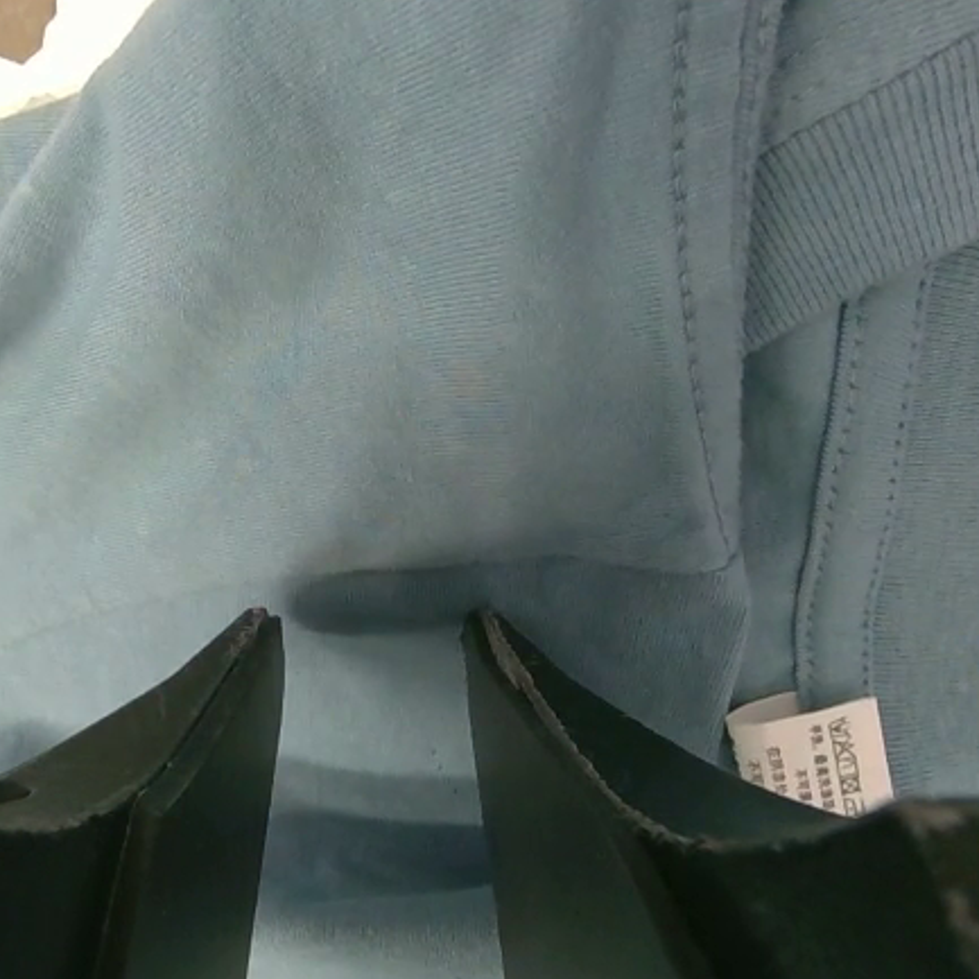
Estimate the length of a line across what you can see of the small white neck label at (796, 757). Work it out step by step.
Actual size ≈ 2.0 cm
Edges: (740, 767), (883, 743)
Size in pixels = √((883 - 740)² + (767 - 743)²) = 145 px
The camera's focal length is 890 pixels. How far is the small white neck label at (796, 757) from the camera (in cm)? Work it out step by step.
Distance from the camera = focal length × actual size / size in pixels = 890 × 2.0 / 145 = 12.3 cm
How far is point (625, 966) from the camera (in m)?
0.060
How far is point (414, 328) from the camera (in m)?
0.121
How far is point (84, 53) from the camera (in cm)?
13.3
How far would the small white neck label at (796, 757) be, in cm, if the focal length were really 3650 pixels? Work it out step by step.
Distance from the camera = focal length × actual size / size in pixels = 3650 × 2.0 / 145 = 50.3 cm
